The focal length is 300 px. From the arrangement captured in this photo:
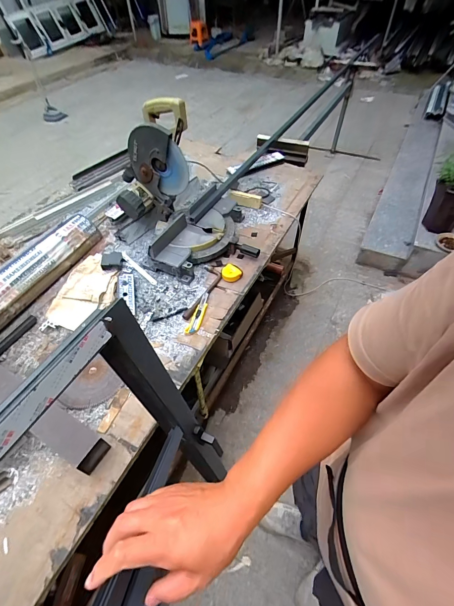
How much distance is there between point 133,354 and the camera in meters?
0.603

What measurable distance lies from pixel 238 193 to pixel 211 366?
909 mm

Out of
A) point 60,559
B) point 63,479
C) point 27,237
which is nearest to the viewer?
point 60,559

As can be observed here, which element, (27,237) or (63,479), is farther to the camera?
(27,237)

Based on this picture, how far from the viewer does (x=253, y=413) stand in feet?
5.131

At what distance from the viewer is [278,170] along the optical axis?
1.747 metres

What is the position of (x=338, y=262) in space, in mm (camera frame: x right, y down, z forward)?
(839, -308, 2286)

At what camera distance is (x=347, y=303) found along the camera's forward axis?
204.9 centimetres

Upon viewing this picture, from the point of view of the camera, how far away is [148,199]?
125.8 cm

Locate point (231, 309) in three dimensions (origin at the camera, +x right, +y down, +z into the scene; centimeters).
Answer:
(1.5, 2.2, 108.0)

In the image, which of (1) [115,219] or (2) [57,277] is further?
(1) [115,219]

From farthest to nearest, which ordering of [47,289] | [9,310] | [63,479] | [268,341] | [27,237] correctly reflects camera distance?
[268,341] → [27,237] → [47,289] → [9,310] → [63,479]

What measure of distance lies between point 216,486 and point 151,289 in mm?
875

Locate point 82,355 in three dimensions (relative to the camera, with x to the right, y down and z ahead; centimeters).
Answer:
(-23.1, 8.4, 48.3)

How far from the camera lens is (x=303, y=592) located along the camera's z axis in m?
1.110

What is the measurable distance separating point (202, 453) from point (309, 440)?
0.722 m

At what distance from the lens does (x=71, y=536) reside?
0.677 metres

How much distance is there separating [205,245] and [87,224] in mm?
540

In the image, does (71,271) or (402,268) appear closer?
(71,271)

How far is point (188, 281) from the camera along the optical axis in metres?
1.172

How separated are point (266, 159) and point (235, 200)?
0.498m

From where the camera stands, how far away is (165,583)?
340 millimetres

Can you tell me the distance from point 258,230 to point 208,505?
1177mm
